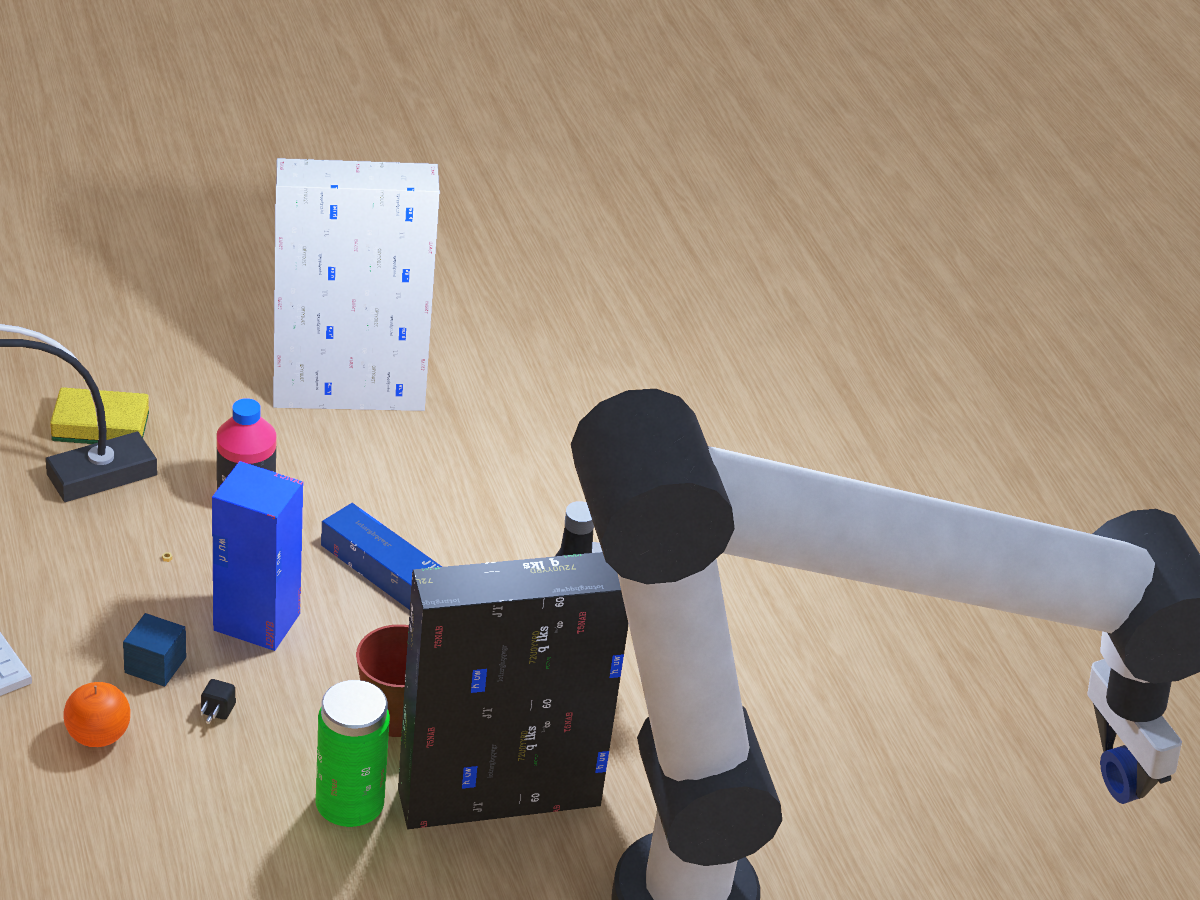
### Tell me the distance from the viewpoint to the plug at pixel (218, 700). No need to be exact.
2.3 metres.

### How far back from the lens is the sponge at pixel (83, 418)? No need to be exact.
2.6 metres.

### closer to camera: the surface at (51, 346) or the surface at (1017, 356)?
The surface at (51, 346).

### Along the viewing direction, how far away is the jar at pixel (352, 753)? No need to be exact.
2.1 metres.

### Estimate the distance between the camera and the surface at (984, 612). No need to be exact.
2.5 metres.

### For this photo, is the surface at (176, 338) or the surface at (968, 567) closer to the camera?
The surface at (968, 567).

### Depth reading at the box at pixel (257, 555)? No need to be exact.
2.3 metres.

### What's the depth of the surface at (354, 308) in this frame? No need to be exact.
2.6 metres.

